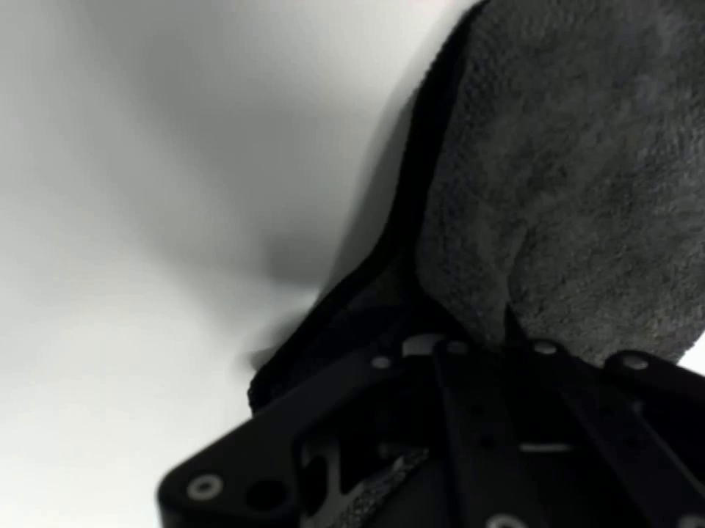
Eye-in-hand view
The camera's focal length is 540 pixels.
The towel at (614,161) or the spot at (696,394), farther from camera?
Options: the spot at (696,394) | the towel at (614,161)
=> the towel at (614,161)
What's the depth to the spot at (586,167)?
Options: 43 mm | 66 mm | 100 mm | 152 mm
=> 152 mm
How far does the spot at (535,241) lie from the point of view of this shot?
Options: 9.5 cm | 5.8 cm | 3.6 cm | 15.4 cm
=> 15.4 cm
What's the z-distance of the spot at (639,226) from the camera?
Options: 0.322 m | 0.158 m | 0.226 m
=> 0.158 m
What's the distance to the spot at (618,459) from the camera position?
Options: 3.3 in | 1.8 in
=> 3.3 in
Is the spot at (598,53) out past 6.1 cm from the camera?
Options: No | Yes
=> Yes
